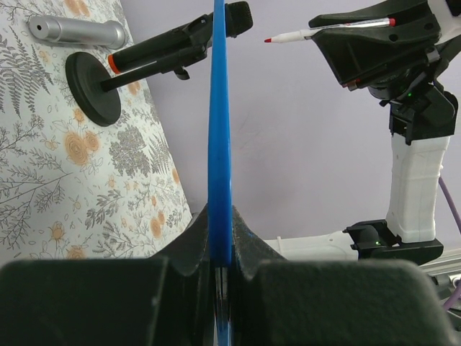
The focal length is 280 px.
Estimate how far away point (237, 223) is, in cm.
11.1
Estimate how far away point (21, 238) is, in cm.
25.5
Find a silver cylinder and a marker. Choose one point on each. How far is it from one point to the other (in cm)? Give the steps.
Silver cylinder: at (48, 28), depth ≈ 34.2 cm
Marker: at (306, 34), depth ≈ 26.8 cm
Difference in the image plane ≈ 29.7 cm
Depth difference = 34.2 - 26.8 = 7.4 cm
Distance = sqrt(difference in the image plane^2 + depth difference^2) = sqrt(29.7^2 + 7.4^2) = 30.6 cm
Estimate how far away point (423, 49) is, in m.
0.285
